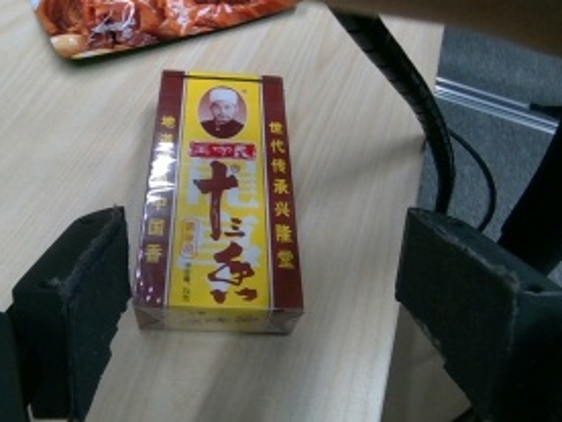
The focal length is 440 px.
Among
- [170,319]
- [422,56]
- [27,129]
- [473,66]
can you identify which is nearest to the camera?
[170,319]

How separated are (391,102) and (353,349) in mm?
144

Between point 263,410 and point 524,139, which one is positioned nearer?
point 263,410

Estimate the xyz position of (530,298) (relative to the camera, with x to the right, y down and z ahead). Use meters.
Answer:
(0.037, 0.013, 0.071)

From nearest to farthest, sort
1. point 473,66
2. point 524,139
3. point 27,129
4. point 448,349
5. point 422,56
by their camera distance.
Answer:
point 448,349 → point 27,129 → point 422,56 → point 524,139 → point 473,66

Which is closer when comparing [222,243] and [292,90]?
[222,243]

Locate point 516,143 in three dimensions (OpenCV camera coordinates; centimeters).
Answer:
(59.8, -17.3, 121.5)

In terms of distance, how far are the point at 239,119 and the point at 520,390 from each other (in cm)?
14.9

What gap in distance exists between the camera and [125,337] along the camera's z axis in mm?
158

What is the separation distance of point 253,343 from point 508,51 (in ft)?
5.027

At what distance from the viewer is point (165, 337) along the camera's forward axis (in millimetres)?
161

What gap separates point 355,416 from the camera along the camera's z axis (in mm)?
159

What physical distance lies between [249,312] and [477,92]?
1.319 metres

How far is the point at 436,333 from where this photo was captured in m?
0.091

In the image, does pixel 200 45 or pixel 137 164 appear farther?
pixel 200 45

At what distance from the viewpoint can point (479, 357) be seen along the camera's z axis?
7.9 cm

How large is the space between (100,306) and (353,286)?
125 millimetres

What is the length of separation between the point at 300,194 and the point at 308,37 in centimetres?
12.1

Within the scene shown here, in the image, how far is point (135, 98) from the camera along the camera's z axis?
8.80 inches

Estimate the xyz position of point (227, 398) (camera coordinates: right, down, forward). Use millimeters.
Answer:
(-19, 66, 154)

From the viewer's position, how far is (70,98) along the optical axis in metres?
0.216

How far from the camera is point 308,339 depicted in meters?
0.172

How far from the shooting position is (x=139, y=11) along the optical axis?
0.248 metres
